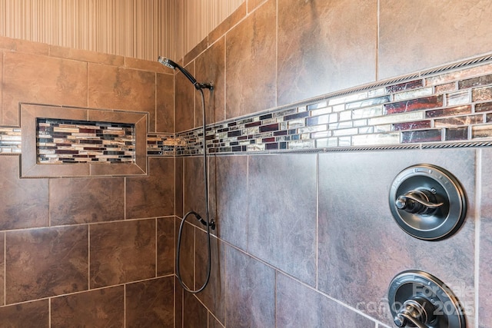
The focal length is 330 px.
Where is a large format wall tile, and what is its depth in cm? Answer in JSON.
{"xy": [283, 213], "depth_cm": 107.9}
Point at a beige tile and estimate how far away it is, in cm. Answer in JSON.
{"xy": [85, 55], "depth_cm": 169.0}
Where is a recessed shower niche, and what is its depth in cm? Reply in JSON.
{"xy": [82, 142], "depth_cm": 169.7}
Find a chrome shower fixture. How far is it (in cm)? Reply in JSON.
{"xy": [186, 74], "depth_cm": 150.2}
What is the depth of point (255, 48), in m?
1.200
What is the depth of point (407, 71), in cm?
77.7
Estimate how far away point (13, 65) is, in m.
1.548
